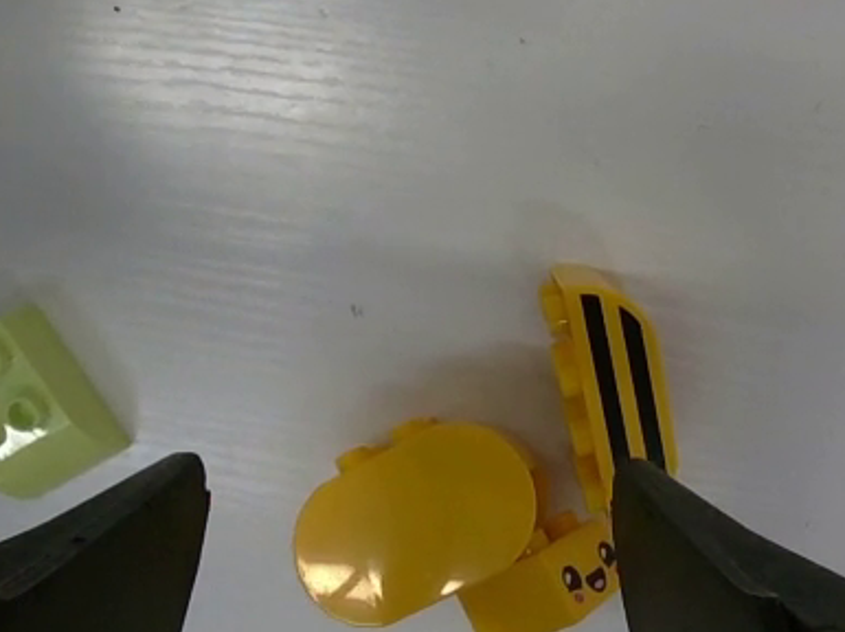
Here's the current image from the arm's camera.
<question>From the fingertips, how far forward (along the gripper axis) is the orange-yellow rounded plastic lego seen at (x=422, y=521)?</question>
<answer>~0.9 in</answer>
